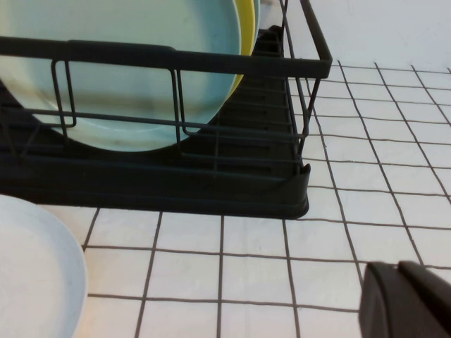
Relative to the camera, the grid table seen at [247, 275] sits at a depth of 26.4 centimetres.
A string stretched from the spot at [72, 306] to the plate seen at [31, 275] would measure 3.7 centimetres.
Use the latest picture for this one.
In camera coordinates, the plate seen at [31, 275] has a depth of 25.7 centimetres.
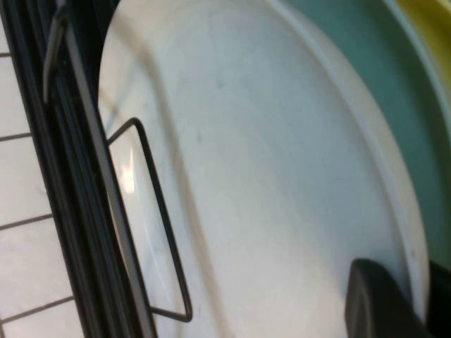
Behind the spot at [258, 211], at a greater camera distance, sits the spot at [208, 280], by 4.2 centimetres.
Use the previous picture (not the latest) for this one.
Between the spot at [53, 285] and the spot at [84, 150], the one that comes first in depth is the spot at [53, 285].
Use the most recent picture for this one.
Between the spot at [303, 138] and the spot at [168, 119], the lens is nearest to the spot at [303, 138].
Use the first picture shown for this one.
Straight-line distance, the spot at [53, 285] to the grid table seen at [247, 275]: 11.5 centimetres.
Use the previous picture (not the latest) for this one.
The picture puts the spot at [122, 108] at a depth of 34.3 centimetres.
